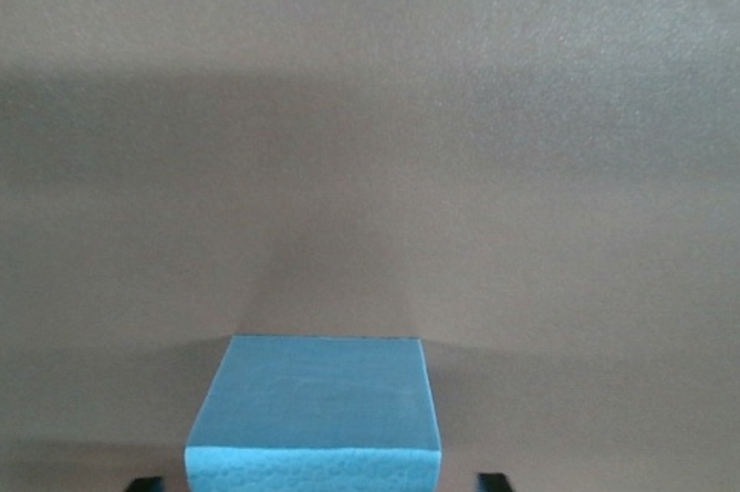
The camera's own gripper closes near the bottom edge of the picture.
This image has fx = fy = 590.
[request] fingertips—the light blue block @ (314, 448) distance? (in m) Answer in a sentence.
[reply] The light blue block @ (314, 448) lies roughly 0.039 meters from the fingertips.
